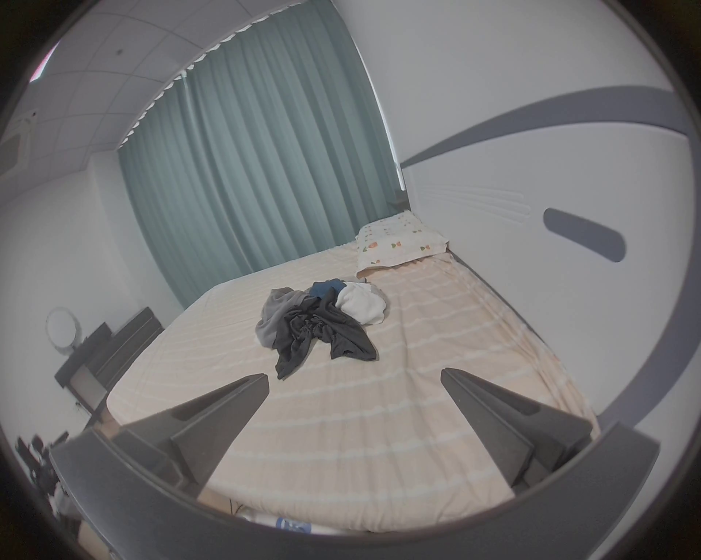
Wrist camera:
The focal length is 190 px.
sensor-to-spot at <393, 192> distance ... 1.59 m.
sensor-to-spot at <270, 202> distance ... 1.62 m.
sensor-to-spot at <397, 166> distance ... 1.41 m.
sensor-to-spot at <329, 277> distance ... 0.96 m.
sensor-to-spot at <222, 366> distance ... 0.57 m.
sensor-to-spot at <358, 112> distance ... 1.25 m.
